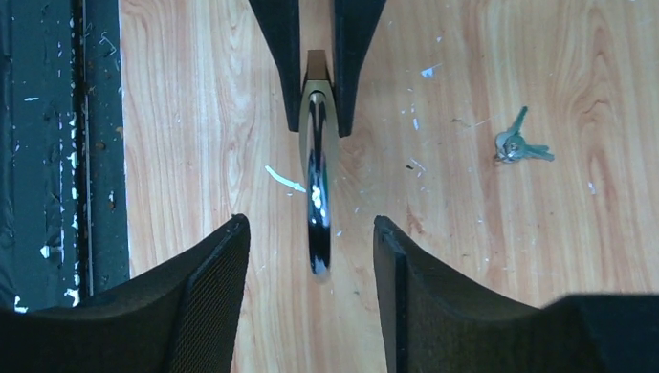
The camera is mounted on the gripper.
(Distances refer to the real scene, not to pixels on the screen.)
point (232, 311) to point (166, 37) dist: 9.5 inches
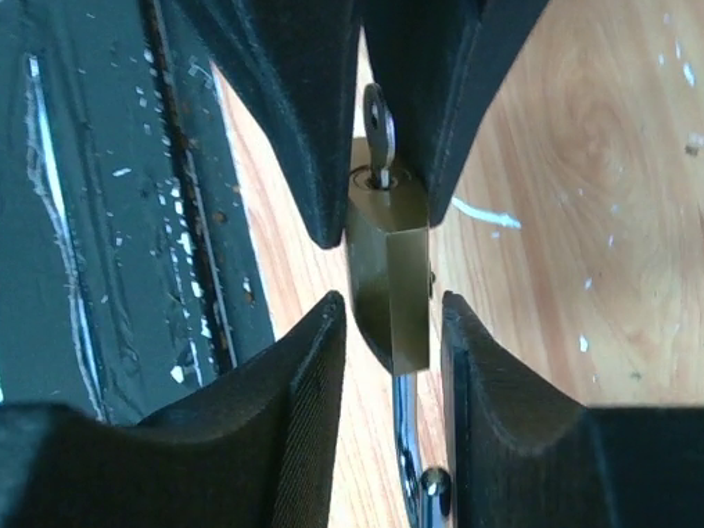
point (57, 10) to point (616, 21) dist: 11.0 inches
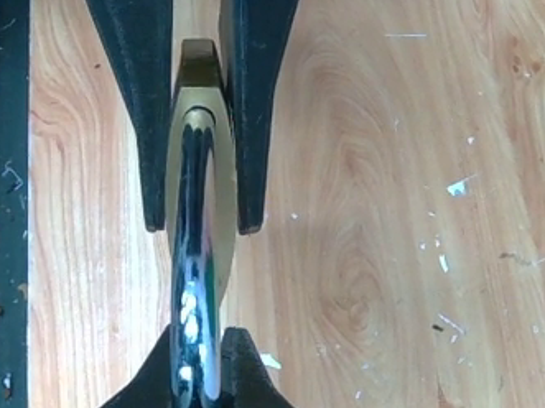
point (534, 171) to point (303, 94) dist: 5.0 inches
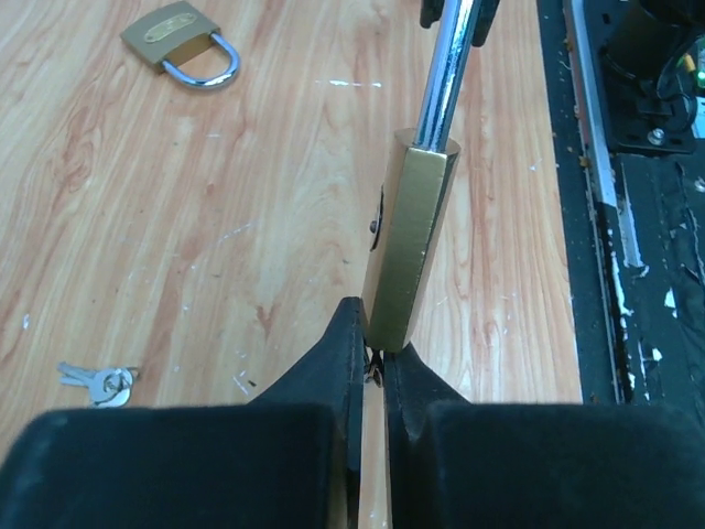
point (513, 191) to point (88, 216) dist: 12.1 inches
